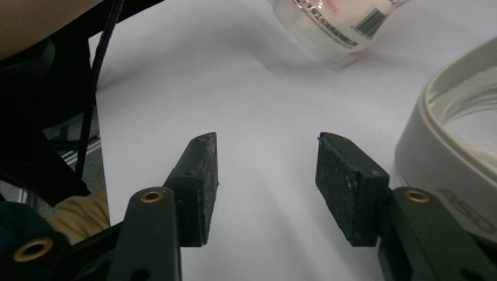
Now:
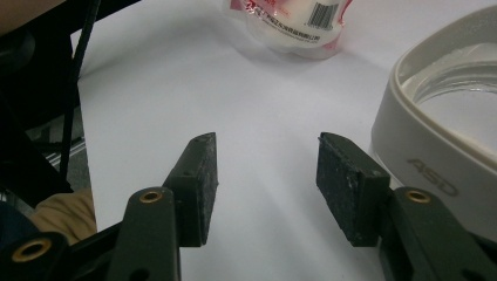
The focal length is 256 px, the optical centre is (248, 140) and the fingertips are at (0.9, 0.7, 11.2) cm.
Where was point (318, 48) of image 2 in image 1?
[347, 54]
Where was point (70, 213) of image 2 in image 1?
[86, 217]
